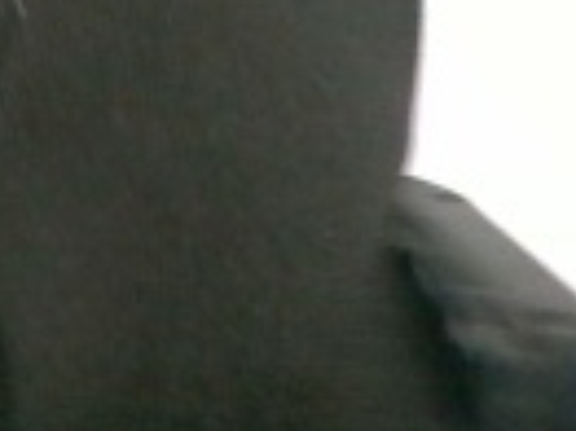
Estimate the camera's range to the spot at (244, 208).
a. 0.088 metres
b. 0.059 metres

a. 0.088 metres

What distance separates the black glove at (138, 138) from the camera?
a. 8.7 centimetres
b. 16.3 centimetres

a. 8.7 centimetres

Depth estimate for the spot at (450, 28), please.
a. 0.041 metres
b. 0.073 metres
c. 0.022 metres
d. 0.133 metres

d. 0.133 metres

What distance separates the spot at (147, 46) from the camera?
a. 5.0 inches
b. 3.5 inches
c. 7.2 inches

b. 3.5 inches

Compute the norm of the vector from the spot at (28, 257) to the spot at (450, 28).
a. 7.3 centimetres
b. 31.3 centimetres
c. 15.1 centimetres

a. 7.3 centimetres

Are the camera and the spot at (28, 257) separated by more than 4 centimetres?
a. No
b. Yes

b. Yes

